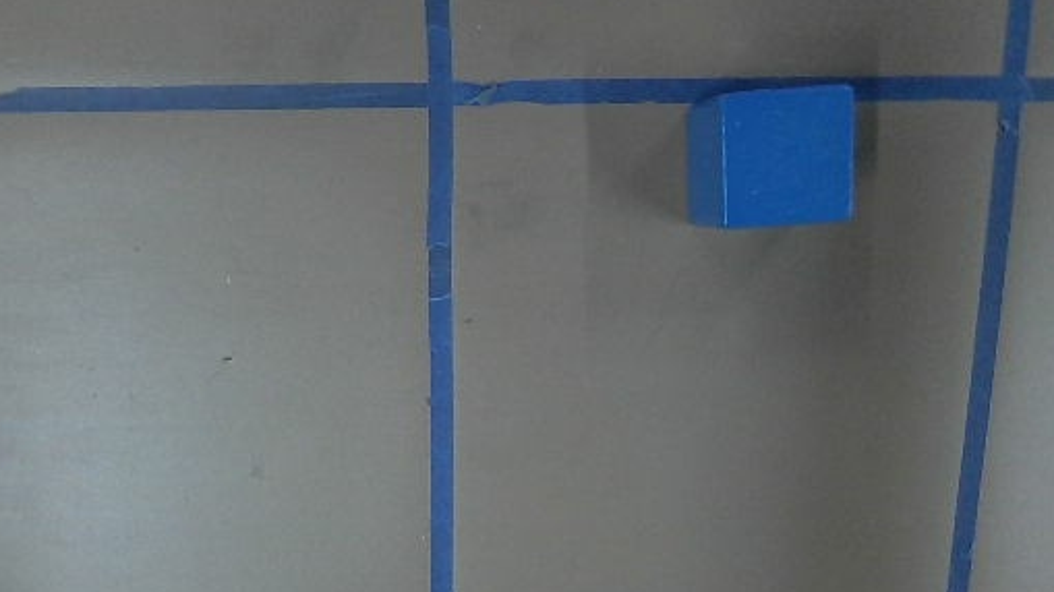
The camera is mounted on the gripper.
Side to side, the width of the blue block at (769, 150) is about 6 centimeters.
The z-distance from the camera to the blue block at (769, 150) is 35 centimeters.
